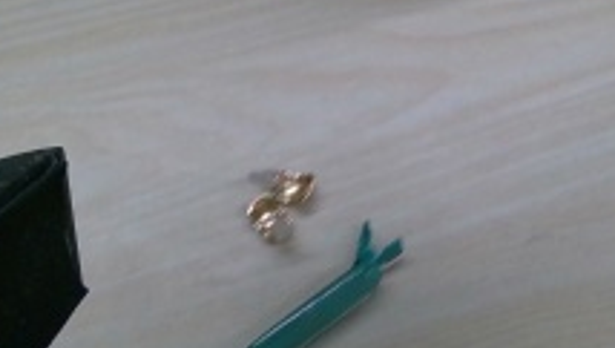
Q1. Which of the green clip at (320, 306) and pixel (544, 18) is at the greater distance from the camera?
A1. Pixel (544, 18)

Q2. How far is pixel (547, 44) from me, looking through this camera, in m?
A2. ~0.202 meters

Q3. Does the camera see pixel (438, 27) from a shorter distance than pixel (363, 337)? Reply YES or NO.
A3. NO

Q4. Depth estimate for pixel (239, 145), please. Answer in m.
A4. ~0.197 meters

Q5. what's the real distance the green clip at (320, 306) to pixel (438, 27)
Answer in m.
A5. ~0.103 meters

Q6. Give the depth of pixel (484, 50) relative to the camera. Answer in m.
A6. ~0.203 meters

